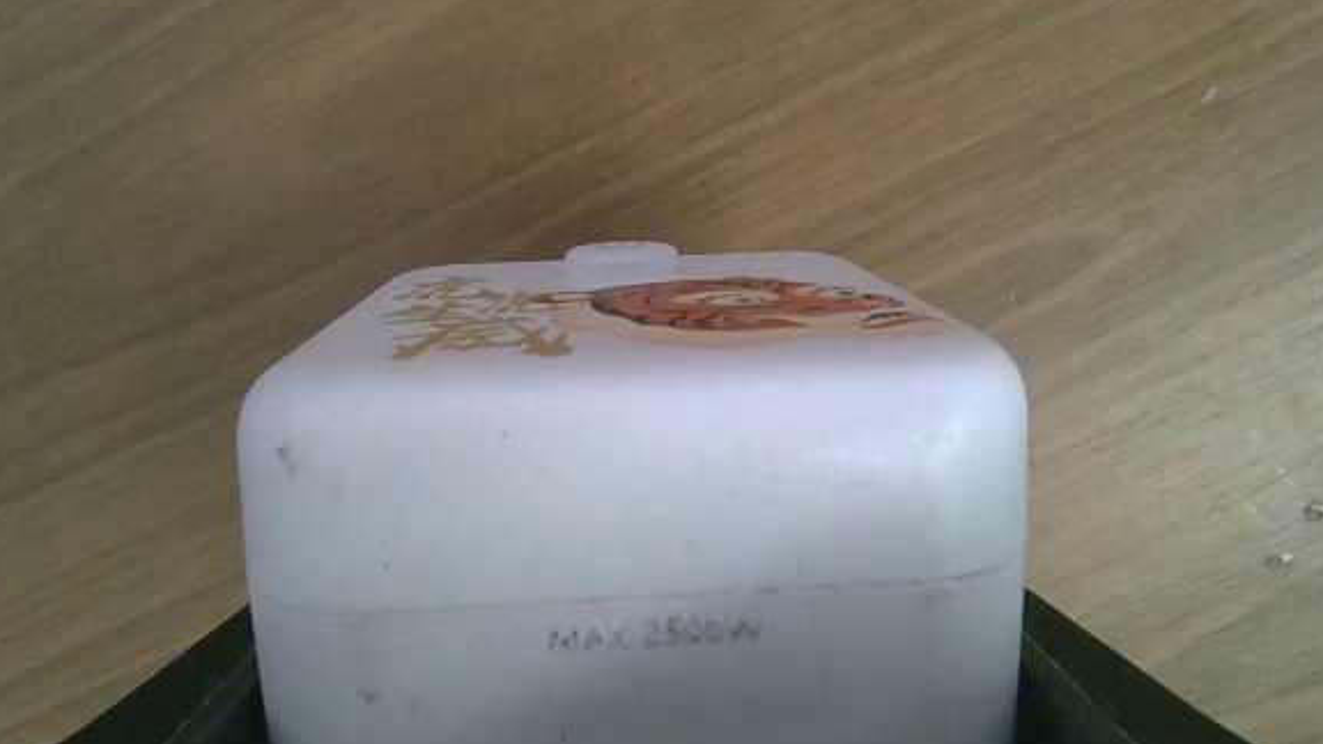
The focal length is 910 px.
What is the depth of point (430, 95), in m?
0.139
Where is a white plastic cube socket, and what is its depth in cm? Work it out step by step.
Position in the image: (637, 536)
Edges: (246, 538), (1025, 538)
Span in pixels = 1025 - 246 = 779 px
True span ~ 5.3 cm
Depth = focal length * true span / span in pixels = 910 * 5.3 / 779 = 6.2 cm
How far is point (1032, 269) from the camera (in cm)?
13.6
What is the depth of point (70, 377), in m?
0.147
